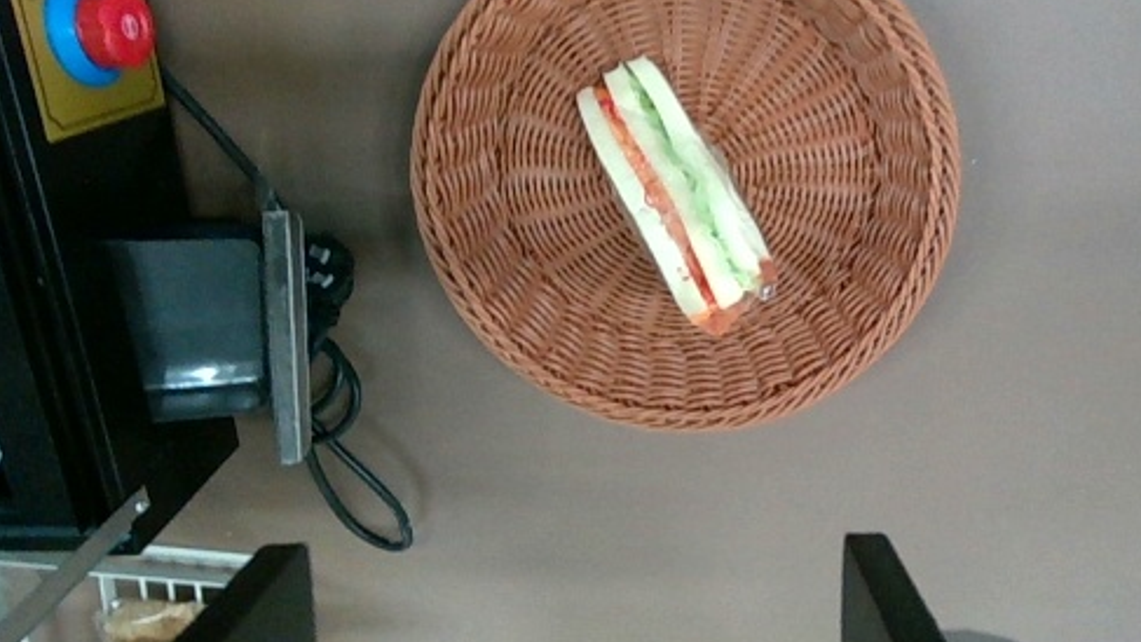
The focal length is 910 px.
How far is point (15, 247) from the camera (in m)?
0.422
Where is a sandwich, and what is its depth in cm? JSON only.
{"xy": [673, 195], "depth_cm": 45.3}
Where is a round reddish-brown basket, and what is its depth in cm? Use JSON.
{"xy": [514, 207], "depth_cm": 54.3}
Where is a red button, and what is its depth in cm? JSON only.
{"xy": [115, 26], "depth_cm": 45.4}
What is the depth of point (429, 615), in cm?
66.2
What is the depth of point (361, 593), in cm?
65.7
